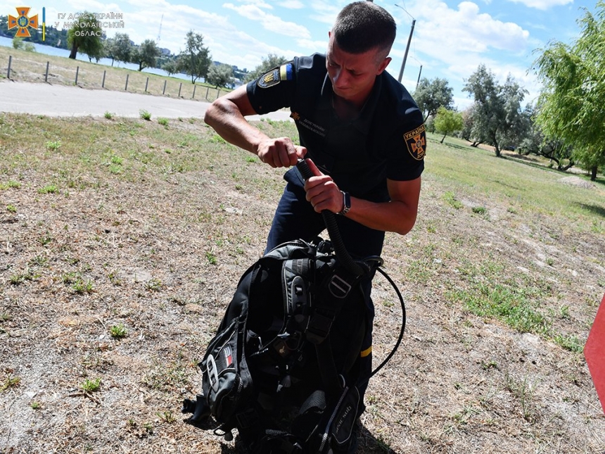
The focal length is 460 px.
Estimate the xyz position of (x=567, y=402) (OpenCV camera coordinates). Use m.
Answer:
(2.16, 1.43, 3.78)

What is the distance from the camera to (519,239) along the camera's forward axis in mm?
9320

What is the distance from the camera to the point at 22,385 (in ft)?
8.46

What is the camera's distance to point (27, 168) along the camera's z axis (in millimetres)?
6117

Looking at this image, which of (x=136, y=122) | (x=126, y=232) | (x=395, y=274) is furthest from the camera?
(x=136, y=122)

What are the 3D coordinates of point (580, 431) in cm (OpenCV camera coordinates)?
(206, 152, 344)

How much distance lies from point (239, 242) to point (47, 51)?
73.6 meters

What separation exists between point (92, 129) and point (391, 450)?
9.24m

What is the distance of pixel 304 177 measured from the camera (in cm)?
207

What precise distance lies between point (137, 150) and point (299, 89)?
7.00m

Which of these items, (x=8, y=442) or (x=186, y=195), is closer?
(x=8, y=442)

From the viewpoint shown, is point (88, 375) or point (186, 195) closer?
point (88, 375)

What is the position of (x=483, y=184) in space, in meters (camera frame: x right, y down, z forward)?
(7.05, -1.67, 18.06)

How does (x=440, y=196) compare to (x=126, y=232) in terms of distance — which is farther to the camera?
(x=440, y=196)

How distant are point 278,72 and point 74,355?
214 cm

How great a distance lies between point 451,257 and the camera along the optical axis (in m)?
7.06

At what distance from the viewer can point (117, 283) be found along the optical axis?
389 cm

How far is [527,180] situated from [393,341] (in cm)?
2530

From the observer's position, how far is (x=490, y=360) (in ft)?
13.7

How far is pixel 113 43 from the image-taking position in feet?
242

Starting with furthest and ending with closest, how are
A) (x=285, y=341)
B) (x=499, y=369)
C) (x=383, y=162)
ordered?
(x=499, y=369)
(x=383, y=162)
(x=285, y=341)

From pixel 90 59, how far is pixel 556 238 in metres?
68.2

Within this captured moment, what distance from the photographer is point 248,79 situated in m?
63.8
